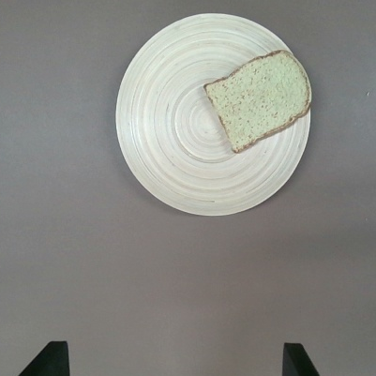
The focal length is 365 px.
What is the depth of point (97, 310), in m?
0.67
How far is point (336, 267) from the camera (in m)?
0.64
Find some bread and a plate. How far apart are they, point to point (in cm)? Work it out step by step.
Bread: at (260, 99), depth ≈ 55.0 cm
Plate: at (177, 129), depth ≈ 59.7 cm
Difference in the image plane ≈ 13.2 cm
Depth difference = 59.7 - 55.0 = 4.7 cm
Total distance = sqrt(difference in the image plane^2 + depth difference^2) = sqrt(13.2^2 + 4.7^2) = 14.0 cm
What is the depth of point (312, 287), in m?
0.65
